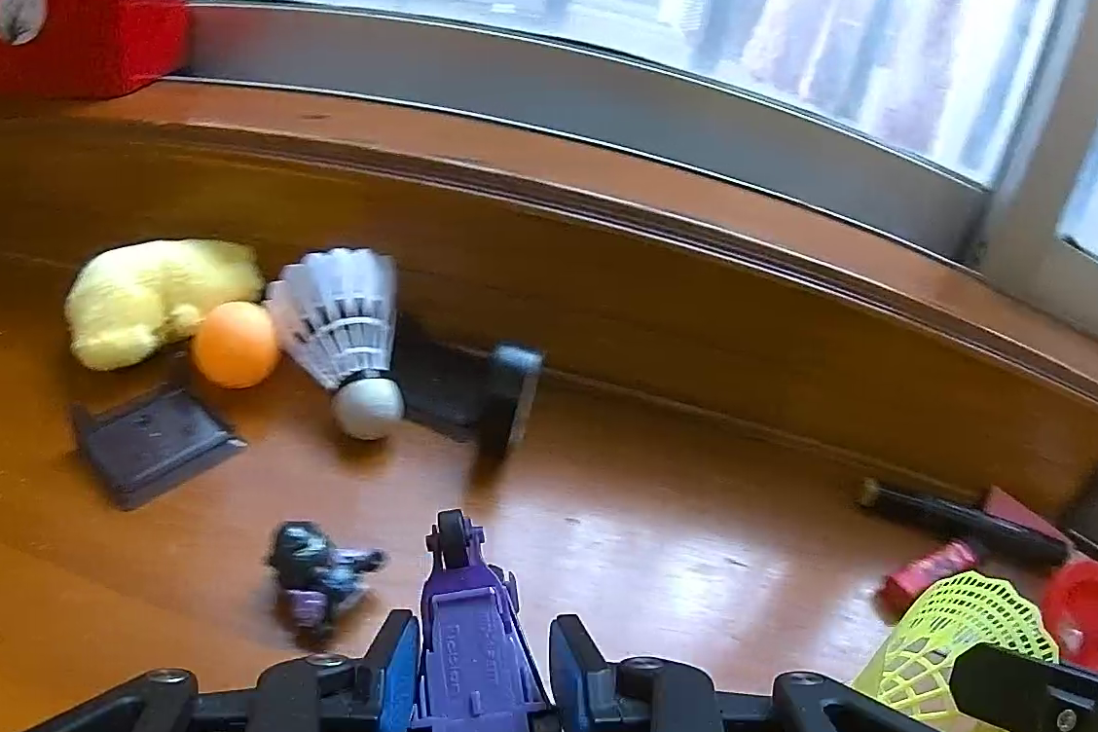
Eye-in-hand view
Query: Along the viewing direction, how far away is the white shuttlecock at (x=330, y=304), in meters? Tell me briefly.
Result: Seen from the camera, the white shuttlecock at (x=330, y=304) lies at a depth of 0.317 meters.
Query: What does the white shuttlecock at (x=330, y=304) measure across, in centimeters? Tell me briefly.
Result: The white shuttlecock at (x=330, y=304) measures 5.2 centimeters across.
